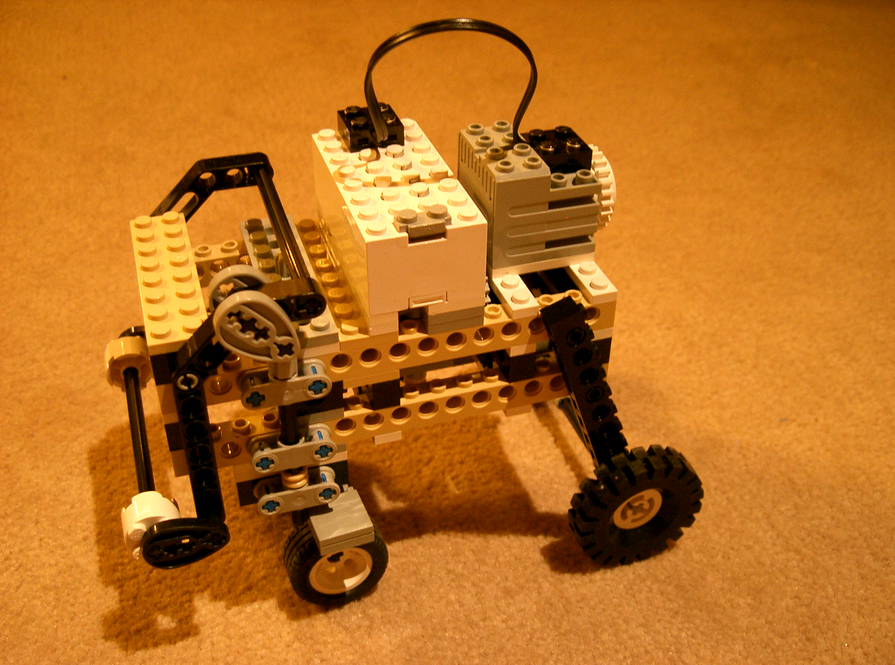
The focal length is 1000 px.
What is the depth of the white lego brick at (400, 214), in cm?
28.3
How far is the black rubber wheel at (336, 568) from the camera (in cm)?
31.0
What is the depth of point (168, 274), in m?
0.271
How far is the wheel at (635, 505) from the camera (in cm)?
31.2
